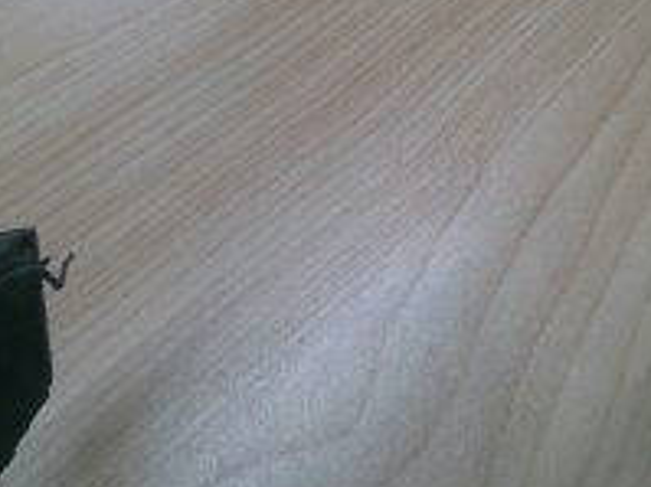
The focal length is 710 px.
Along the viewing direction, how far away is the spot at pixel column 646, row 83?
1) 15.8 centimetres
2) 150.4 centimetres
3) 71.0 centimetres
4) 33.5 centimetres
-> 1)
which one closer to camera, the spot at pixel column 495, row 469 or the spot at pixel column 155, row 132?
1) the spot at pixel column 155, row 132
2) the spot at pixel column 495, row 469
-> 2)
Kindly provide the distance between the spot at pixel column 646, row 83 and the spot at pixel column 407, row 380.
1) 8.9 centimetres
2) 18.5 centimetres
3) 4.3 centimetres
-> 1)
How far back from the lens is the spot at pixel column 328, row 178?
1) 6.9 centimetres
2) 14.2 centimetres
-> 2)
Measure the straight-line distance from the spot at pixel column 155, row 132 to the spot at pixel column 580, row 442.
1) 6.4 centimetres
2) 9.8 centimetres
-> 2)
